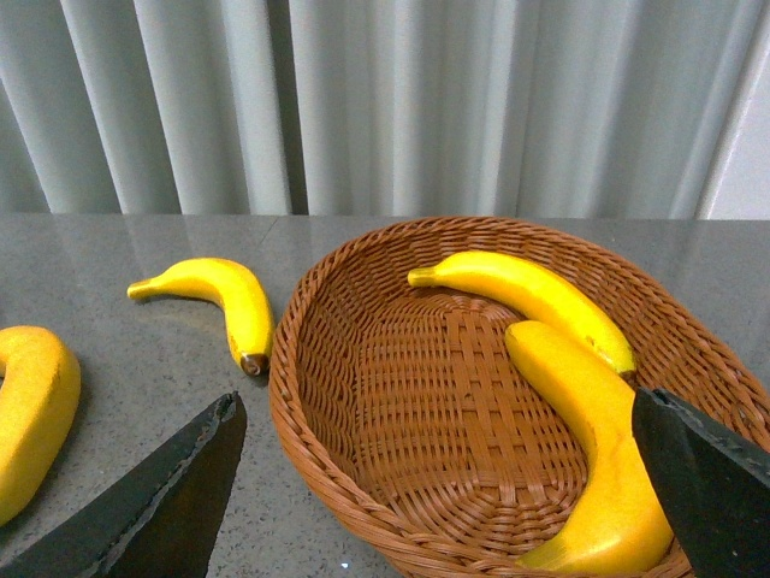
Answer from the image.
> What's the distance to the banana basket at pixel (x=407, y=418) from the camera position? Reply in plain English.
The z-distance from the camera to the banana basket is 0.300 m.
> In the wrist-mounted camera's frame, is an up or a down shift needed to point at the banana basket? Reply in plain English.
Pointing the TCP at the banana basket means moving it in the image down.
